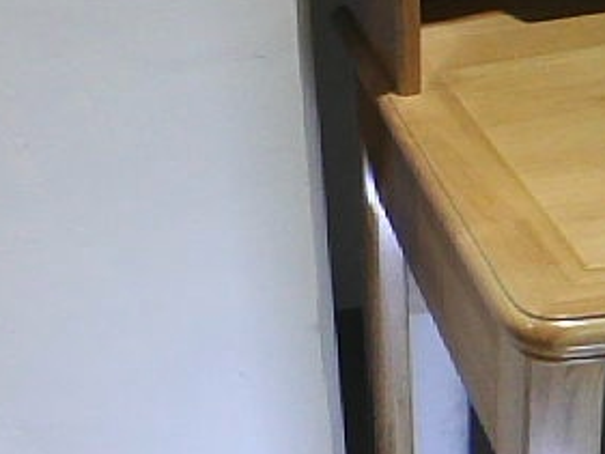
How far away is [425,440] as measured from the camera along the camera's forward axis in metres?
1.227

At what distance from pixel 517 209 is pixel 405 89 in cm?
19.5

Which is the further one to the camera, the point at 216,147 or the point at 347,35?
the point at 347,35

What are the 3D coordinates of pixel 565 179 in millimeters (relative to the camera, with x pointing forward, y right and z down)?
(639, 145, -26)

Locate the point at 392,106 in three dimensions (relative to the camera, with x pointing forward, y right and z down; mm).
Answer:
(775, 61, -83)

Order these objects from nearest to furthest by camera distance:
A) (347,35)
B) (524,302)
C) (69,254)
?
1. (524,302)
2. (69,254)
3. (347,35)

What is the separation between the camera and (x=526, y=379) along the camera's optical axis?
551 mm

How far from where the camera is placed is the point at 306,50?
0.755m

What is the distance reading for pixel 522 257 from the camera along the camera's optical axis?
568 mm

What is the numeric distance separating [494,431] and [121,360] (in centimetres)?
33.4

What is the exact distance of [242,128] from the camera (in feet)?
2.519

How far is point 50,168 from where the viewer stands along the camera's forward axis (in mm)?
761

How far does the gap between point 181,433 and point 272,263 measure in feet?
0.577

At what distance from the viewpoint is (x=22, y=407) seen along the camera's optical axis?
0.851m

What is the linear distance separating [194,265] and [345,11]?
0.245 m

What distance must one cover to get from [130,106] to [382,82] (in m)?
0.185

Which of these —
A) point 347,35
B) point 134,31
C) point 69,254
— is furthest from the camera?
point 347,35

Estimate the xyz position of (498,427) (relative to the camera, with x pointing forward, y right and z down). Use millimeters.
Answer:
(611, 106, 110)

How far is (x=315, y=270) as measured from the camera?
0.826m

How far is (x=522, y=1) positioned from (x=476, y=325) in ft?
1.393

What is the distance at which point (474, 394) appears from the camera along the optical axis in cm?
64.7

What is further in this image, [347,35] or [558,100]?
[347,35]

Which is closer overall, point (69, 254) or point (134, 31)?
point (134, 31)
